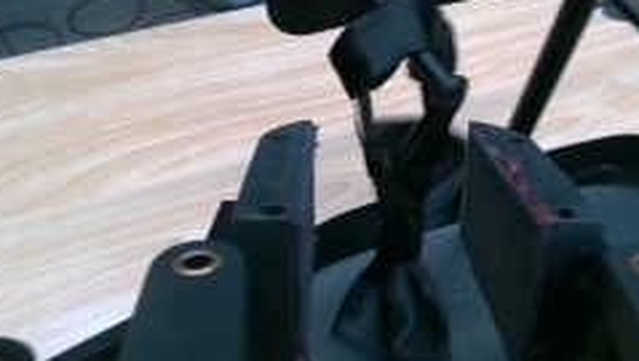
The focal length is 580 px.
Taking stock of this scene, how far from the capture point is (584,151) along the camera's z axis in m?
0.325

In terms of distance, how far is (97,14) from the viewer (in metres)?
1.353

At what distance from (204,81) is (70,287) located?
0.505ft

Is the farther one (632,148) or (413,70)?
(632,148)

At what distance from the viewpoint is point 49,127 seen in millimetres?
356

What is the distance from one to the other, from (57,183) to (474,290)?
236 mm

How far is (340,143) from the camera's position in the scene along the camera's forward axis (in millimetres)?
356

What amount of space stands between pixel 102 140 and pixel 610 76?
34.2cm

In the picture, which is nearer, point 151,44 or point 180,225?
point 180,225

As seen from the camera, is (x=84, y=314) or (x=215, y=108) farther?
(x=215, y=108)

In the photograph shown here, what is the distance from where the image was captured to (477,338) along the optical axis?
0.285m

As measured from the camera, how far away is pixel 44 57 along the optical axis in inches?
15.38

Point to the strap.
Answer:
(397, 260)

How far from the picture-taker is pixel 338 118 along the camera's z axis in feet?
1.207

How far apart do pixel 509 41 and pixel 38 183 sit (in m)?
0.326

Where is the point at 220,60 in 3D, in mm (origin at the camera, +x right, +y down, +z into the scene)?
(-68, -83, 395)

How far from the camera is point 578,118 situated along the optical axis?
0.374 metres

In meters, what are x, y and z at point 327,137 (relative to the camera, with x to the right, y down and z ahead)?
(0.005, -0.027, 0.358)
